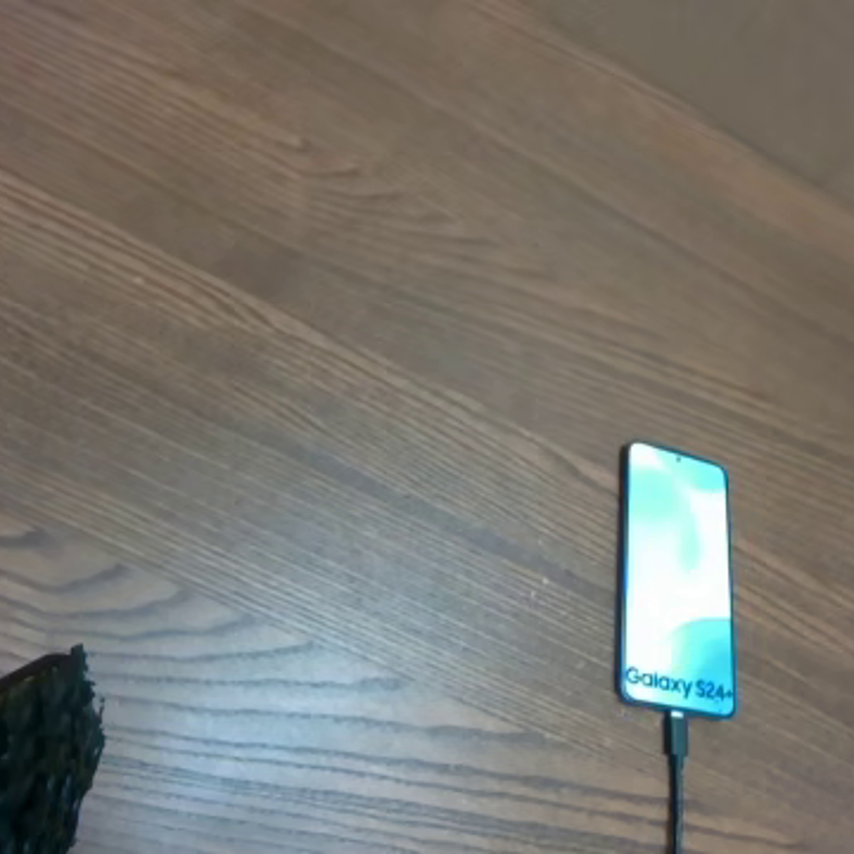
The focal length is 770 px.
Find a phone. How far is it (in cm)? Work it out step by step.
Position in the image: (677, 508)
Edge pixels: (675, 707), (681, 453)
Apparent size = sqrt((681 - 675)^2 + (707 - 453)^2) = 254 px
True size ≈ 15.3 cm
Depth = focal length * true size / apparent size = 770 * 15.3 / 254 = 46.4 cm
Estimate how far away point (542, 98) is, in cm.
58.6
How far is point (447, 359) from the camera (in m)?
0.460
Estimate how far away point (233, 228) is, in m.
0.438
